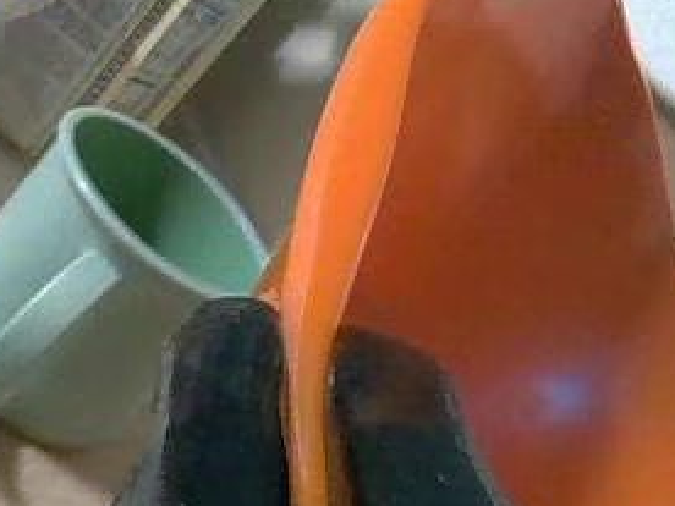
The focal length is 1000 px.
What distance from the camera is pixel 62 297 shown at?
25.3 centimetres

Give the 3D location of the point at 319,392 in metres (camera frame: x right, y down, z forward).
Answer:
(-0.002, 0.011, 0.079)

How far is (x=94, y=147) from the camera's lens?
0.319m

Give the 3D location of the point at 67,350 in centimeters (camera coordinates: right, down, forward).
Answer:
(-7.8, 2.8, 28.0)

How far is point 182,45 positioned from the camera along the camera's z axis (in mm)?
441

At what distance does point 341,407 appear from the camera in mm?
75

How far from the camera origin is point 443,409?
0.250 ft

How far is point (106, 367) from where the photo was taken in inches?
11.37

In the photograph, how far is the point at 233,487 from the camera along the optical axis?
0.213 feet

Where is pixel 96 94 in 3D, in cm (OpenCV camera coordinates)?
(-10.3, -6.8, 41.8)

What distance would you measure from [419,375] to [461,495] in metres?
0.014

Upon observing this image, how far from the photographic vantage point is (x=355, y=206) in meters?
0.092

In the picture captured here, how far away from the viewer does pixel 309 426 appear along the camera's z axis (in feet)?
0.246
